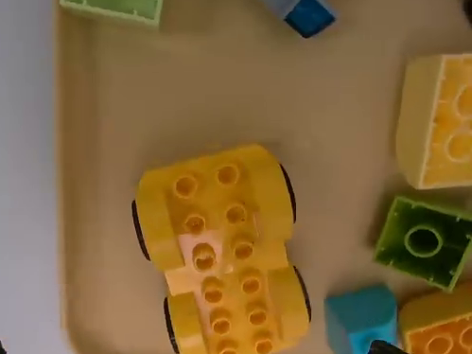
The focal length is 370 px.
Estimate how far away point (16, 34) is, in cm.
14.2
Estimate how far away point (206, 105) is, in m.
0.155
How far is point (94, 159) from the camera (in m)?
0.159
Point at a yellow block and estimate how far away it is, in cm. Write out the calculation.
Location: (445, 124)
Edge pixels: (436, 55), (436, 187)
Apparent size = 187 − 55 = 132 px
Real size ≈ 5.0 cm
Distance = focal length × real size ÷ apparent size = 370 × 5.0 ÷ 132 = 14.0 cm
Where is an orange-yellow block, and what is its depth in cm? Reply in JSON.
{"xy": [443, 327], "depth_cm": 17.1}
